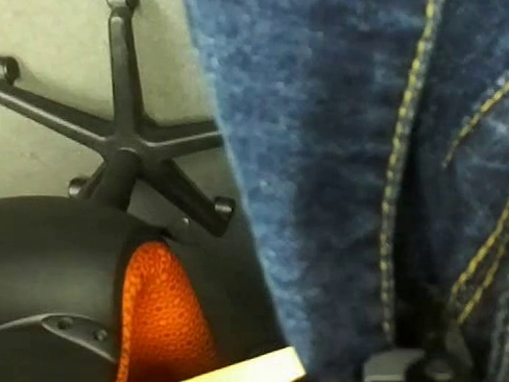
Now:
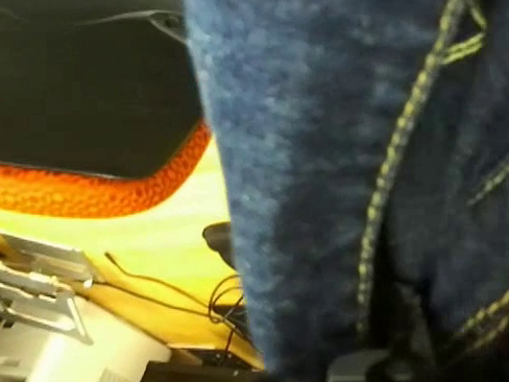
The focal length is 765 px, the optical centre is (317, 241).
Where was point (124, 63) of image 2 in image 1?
[17, 371]
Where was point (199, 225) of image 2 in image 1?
out of view
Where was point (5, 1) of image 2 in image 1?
out of view
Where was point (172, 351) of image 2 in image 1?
out of view
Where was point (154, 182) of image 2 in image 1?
out of view
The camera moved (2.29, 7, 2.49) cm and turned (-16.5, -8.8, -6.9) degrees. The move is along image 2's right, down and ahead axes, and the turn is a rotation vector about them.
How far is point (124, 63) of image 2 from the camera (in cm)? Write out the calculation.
Same point in image 1: (17, 371)
Lens distortion: small
Without the rotation = (17, 371) rotated by (16.5, 8.8, 6.9) degrees = (147, 120)
Shift in y = 120 − 63 = 57 px
Pixels from centre = 120 − 241 = -121 px
Depth = (focal length × move down − pixels from centre × move ahead) ÷ shift = (765 × 7 − (-121) × 2.49) ÷ 57 = (5355 − (-301.29)) ÷ 57 = 5656.29 ÷ 57 = 99.2 cm
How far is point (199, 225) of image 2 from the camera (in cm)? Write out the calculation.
Same point in image 1: out of view, so can't triangulate
Depth ≈ 124.4 cm
